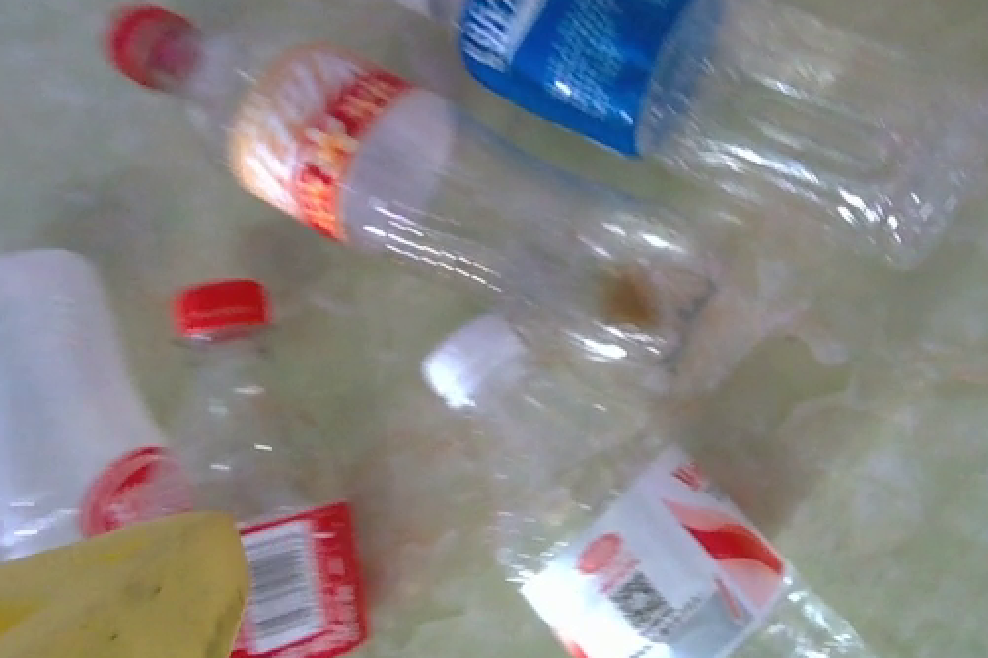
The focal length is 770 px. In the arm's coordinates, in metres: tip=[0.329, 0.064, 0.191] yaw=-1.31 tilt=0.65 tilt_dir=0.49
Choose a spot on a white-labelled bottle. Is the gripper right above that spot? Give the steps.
White-labelled bottle: at (653, 584)
Going straight down, the gripper lands at: (712, 440)
Offset right in the image ≈ -0.014 m
Offset up in the image ≈ -0.034 m
Image right, in the arm's axes = (cos(yaw), sin(yaw)) = (cos(-1.31), sin(-1.31)) = (0.258, -0.966)
Image up, in the arm's axes = (-sin(yaw), cos(yaw)) = (0.966, 0.258)
Move = offset right × image right + offset up × image up = -0.014 × (0.258, -0.966) + (-0.034) × (0.966, 0.258) = (-0.036, 0.005) m
New position = tip + move = (0.329, 0.064) + (-0.036, 0.005) = (0.293, 0.069) m
Length of the move = √((-0.036)² + 0.005²) = 0.036 m
Lined up (within 0.02 m)? 0.036 ≥ 0.02, so no
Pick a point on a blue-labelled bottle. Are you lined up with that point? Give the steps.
Blue-labelled bottle: at (584, 32)
Going straight down, the gripper lands at: (712, 440)
Offset right in the image ≈ -0.030 m
Offset up in the image ≈ 0.126 m
Image right, in the arm's axes = (cos(yaw), sin(yaw)) = (cos(-1.31), sin(-1.31)) = (0.258, -0.966)
Image up, in the arm's axes = (-sin(yaw), cos(yaw)) = (0.966, 0.258)
Move = offset right × image right + offset up × image up = -0.030 × (0.258, -0.966) + 0.126 × (0.966, 0.258) = (0.114, 0.061) m
New position = tip + move = (0.329, 0.064) + (0.114, 0.061) = (0.443, 0.125) m
Length of the move = √(0.114² + 0.061²) = 0.129 m
Lined up (within 0.02 m)? 0.129 ≥ 0.02, so no
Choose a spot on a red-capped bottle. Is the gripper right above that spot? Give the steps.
Red-capped bottle: at (328, 138)
Going straight down, the gripper lands at: (712, 440)
Offset right in the image ≈ -0.112 m
Offset up in the image ≈ 0.098 m
Image right, in the arm's axes = (cos(yaw), sin(yaw)) = (cos(-1.31), sin(-1.31)) = (0.258, -0.966)
Image up, in the arm's axes = (-sin(yaw), cos(yaw)) = (0.966, 0.258)
Move = offset right × image right + offset up × image up = -0.112 × (0.258, -0.966) + 0.098 × (0.966, 0.258) = (0.066, 0.133) m
New position = tip + move = (0.329, 0.064) + (0.066, 0.133) = (0.395, 0.197) m
Length of the move = √(0.066² + 0.133²) = 0.148 m
Lined up (within 0.02 m)? 0.148 ≥ 0.02, so no
